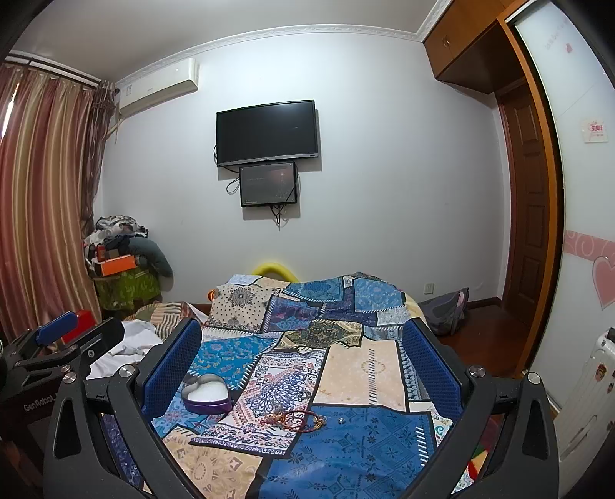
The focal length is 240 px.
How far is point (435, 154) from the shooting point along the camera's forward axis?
1498mm

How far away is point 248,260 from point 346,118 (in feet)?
4.20

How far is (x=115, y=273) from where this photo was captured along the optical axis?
1328mm

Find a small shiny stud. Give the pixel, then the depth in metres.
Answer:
(340, 421), 0.286 metres

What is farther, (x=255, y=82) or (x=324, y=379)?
(x=255, y=82)

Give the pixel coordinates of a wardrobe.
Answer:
[584, 230]

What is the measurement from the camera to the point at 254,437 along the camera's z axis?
258 millimetres

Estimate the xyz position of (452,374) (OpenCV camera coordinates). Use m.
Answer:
(0.055, 0.044, 0.065)

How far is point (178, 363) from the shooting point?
83mm

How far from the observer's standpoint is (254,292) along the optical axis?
900 mm

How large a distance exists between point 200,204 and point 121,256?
2.402ft

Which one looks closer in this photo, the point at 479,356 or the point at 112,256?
the point at 479,356

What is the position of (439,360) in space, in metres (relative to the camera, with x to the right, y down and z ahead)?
(0.055, 0.042, 0.074)

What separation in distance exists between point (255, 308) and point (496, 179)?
217.1 centimetres

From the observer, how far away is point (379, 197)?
5.248 feet

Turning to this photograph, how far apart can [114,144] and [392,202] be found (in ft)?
8.50

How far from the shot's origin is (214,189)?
166.1 centimetres

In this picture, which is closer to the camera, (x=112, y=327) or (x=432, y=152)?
(x=112, y=327)

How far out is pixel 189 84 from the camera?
55.39 inches
